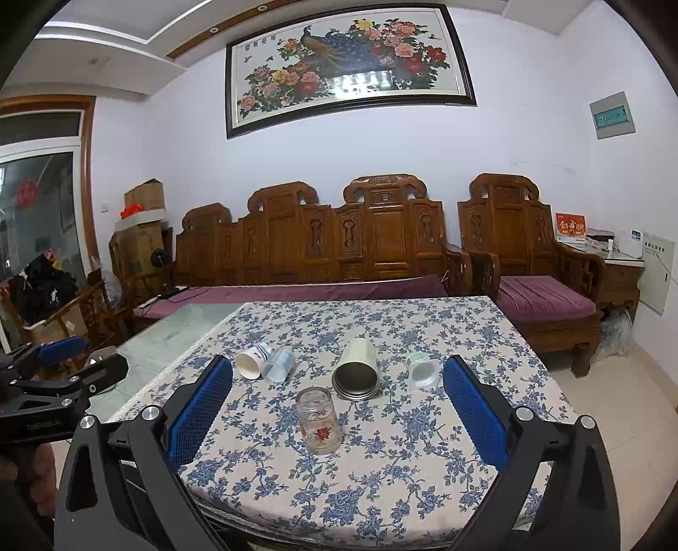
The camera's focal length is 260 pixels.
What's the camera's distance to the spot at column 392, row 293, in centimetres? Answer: about 132.4 centimetres
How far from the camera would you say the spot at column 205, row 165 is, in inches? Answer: about 70.2 inches
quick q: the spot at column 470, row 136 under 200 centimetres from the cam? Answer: yes
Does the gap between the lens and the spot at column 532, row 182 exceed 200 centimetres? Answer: no
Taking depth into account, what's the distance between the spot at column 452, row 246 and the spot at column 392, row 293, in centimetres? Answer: about 43.8 centimetres
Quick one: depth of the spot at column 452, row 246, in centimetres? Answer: about 132.7 centimetres
